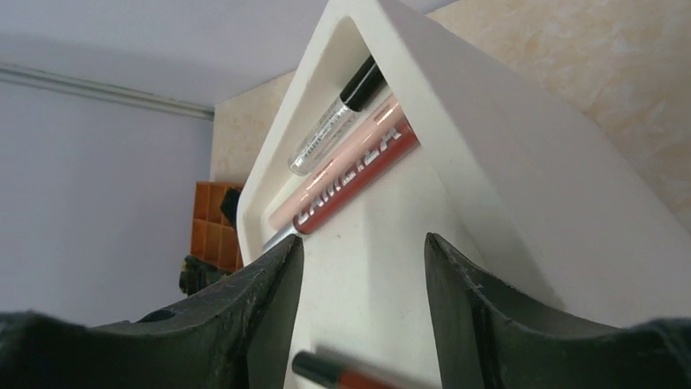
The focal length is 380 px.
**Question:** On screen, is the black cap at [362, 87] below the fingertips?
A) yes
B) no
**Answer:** B

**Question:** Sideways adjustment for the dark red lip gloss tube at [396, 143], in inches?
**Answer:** right by 0.5 in

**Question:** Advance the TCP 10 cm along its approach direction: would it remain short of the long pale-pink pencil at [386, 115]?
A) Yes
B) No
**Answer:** B

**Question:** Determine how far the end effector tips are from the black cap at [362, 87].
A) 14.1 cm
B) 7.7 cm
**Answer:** B

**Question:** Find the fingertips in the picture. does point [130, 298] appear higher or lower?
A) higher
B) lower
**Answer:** B

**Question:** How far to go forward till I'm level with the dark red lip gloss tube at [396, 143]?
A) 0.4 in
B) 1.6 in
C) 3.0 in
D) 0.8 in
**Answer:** B

